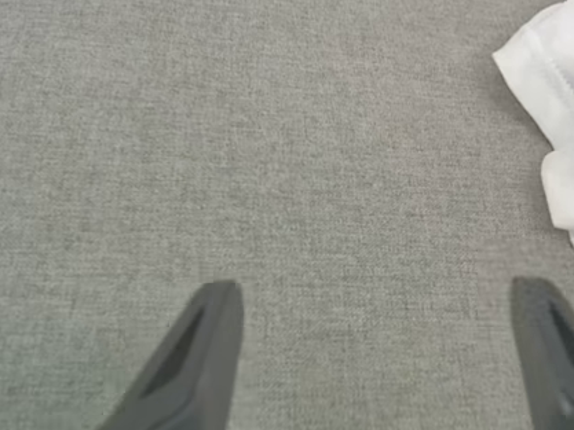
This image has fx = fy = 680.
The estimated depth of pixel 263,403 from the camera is 0.18 meters.
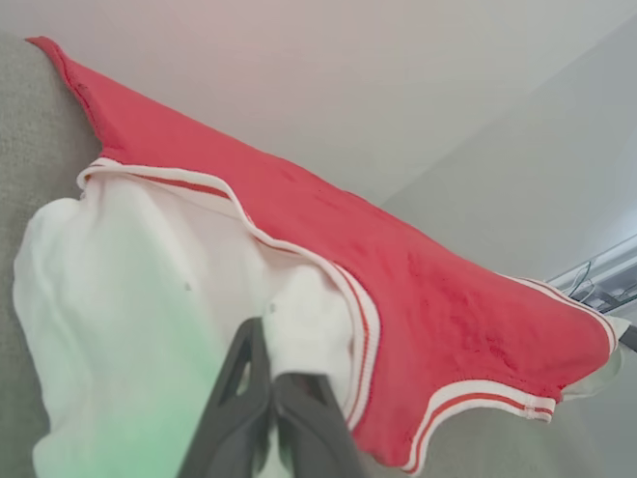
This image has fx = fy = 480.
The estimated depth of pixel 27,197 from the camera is 0.19 meters.
